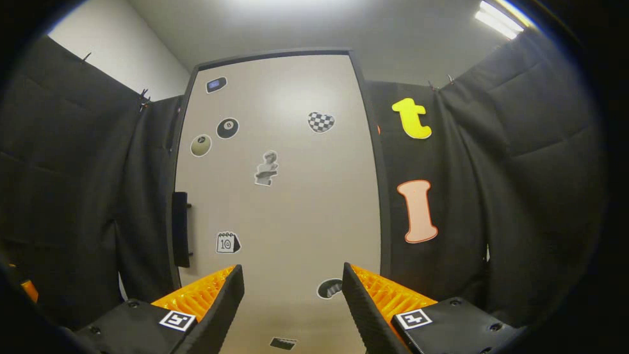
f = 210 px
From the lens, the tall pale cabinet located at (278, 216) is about 31 centimetres away.
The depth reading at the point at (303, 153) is 34 centimetres.
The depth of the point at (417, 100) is 96 centimetres.
